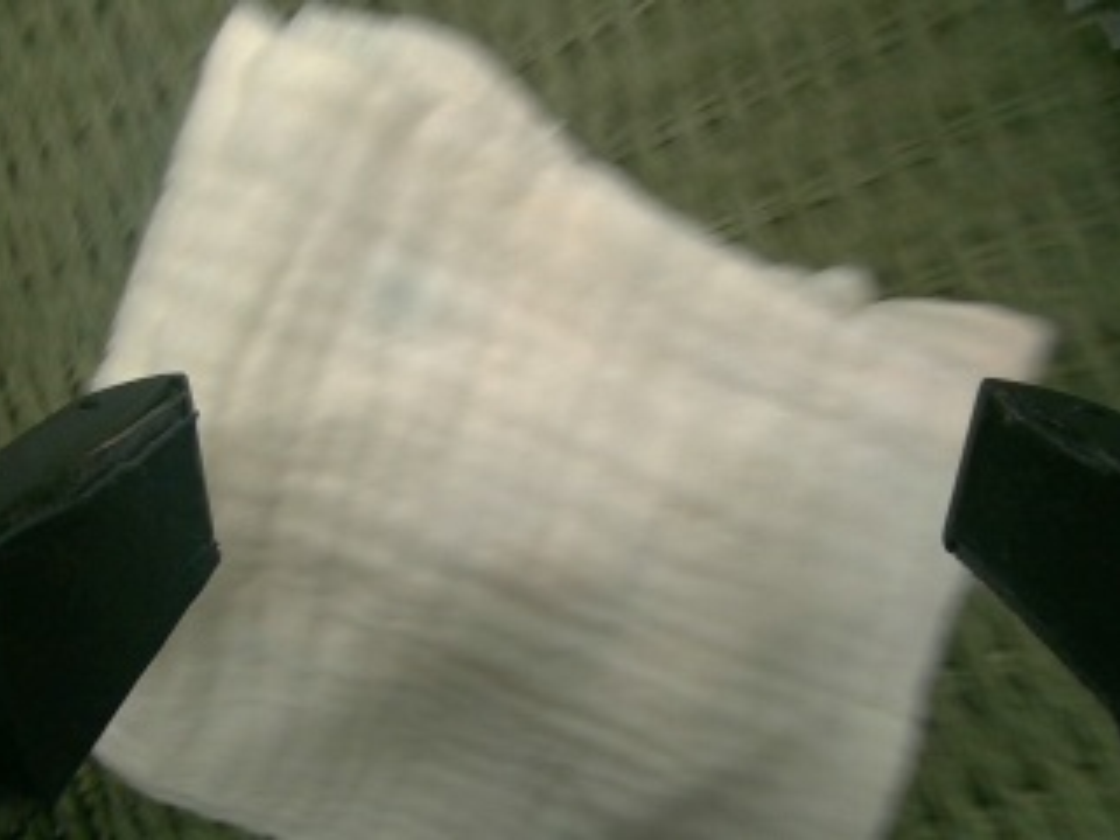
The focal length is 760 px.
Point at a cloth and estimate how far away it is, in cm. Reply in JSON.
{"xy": [540, 474], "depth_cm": 15.8}
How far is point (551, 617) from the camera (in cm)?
15.6
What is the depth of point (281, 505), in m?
0.162
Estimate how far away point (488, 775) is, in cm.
15.3
